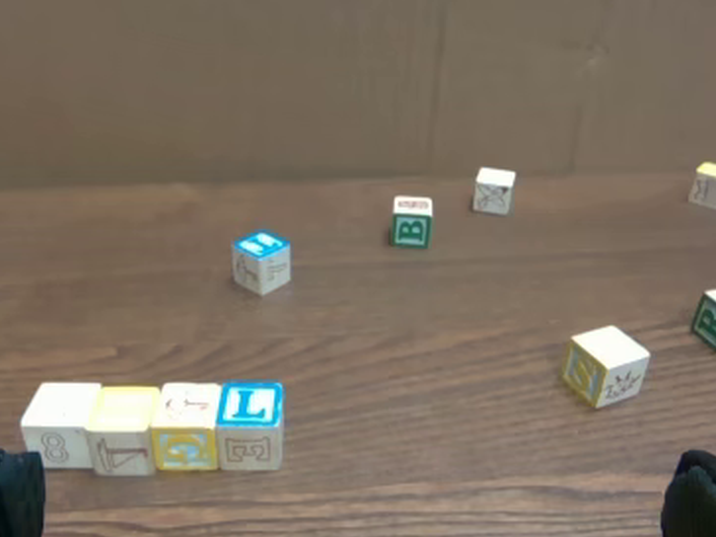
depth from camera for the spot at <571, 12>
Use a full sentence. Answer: The z-distance from the camera to the spot at <571, 12> is 55.4 cm.
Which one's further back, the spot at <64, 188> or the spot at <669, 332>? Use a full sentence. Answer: In terms of distance to the camera, between the spot at <64, 188> and the spot at <669, 332> the larger belongs to the spot at <64, 188>.
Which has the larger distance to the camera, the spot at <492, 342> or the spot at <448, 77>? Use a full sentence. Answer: Between the spot at <492, 342> and the spot at <448, 77>, the greater distance from the camera belongs to the spot at <448, 77>.
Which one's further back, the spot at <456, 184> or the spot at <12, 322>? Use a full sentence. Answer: Of the pair the spot at <456, 184> and the spot at <12, 322>, the one farther out is the spot at <456, 184>.
